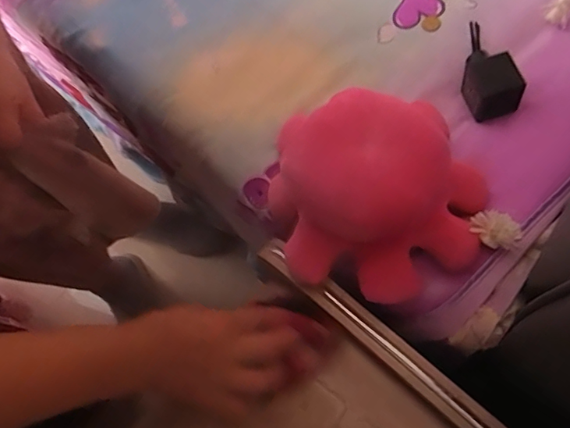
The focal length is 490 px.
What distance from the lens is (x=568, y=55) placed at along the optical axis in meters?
0.507

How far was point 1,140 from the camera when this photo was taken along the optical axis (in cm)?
38.4

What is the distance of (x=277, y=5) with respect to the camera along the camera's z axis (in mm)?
560

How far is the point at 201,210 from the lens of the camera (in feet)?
2.857

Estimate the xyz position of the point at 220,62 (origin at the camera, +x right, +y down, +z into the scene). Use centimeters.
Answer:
(-7.0, -16.4, 53.0)

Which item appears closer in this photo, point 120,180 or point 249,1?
point 120,180

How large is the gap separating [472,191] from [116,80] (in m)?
0.411

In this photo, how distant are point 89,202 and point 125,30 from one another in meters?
0.237

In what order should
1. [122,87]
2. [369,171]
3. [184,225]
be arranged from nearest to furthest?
[369,171]
[122,87]
[184,225]

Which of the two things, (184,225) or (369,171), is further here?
(184,225)

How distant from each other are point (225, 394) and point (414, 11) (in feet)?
1.466

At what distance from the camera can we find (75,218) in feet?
1.467

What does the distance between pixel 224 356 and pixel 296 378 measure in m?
0.069

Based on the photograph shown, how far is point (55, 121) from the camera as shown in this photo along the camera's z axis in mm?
407

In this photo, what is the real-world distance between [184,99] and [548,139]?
1.234 feet

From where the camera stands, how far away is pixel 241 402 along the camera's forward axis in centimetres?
39.9

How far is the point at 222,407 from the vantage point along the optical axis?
0.391 m

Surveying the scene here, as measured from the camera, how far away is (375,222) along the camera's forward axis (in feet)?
1.218

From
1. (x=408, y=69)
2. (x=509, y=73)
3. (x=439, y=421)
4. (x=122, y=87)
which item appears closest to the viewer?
(x=439, y=421)

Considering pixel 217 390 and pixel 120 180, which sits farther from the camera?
pixel 120 180

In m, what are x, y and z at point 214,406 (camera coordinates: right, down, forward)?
(-0.055, 0.153, 0.389)

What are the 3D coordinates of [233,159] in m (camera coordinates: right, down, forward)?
(-0.053, -0.057, 0.512)

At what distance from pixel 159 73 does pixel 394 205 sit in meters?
0.323
